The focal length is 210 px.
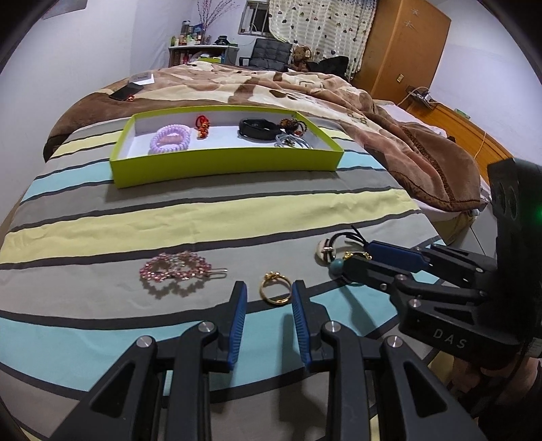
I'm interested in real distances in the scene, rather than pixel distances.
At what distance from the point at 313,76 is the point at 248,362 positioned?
5.132 feet

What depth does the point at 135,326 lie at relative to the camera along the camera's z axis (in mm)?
101

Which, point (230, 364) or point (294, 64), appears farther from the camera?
point (294, 64)

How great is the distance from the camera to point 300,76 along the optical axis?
1123mm

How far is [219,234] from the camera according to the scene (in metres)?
0.16

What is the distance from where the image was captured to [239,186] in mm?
205

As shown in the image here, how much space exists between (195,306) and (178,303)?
0.01 meters

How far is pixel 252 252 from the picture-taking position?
15.7cm

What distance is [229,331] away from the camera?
2.99 inches

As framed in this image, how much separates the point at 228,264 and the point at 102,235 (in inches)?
4.43

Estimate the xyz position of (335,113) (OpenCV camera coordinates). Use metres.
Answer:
(0.289, -0.512, 0.751)

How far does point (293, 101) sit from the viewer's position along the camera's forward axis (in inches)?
27.31

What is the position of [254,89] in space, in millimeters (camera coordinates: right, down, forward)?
(-57, -603, 724)

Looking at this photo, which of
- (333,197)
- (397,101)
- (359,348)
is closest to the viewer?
(359,348)

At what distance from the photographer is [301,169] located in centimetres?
24.8

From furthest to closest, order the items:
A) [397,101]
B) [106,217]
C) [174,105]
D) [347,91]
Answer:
[397,101]
[347,91]
[174,105]
[106,217]

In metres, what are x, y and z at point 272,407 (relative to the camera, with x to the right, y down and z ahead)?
(0.003, 0.099, 0.088)

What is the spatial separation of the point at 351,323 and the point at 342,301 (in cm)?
1.8

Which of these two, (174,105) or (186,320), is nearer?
(186,320)

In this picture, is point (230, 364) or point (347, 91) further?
point (347, 91)

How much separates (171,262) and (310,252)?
0.11m

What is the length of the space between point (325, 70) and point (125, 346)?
2.56 metres

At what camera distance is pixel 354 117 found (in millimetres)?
813
